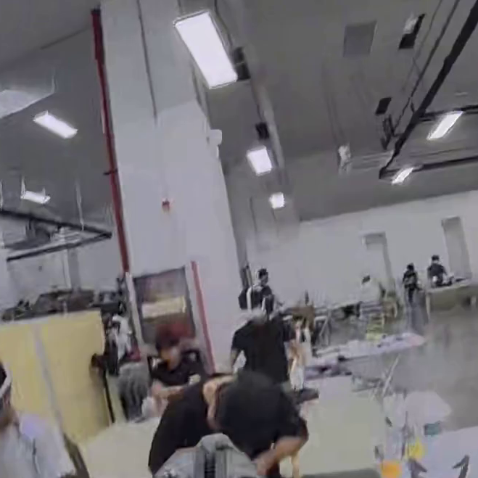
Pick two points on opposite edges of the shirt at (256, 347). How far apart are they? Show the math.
True span ≈ 42.0 cm
Opposite edges: (232, 345), (286, 350)
Span in pixels = √((286 - 232)² + (350 - 345)²) = 54 px
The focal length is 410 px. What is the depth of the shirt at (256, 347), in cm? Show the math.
Distance = focal length · true span / span in pixels = 410 · 42.0 / 54 = 318.9 cm
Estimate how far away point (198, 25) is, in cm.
286.8
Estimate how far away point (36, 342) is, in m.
2.94
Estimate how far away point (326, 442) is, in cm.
201.6
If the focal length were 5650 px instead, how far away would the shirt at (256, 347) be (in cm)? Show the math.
Distance = focal length · true span / span in pixels = 5650 · 42.0 / 54 = 4394.4 cm
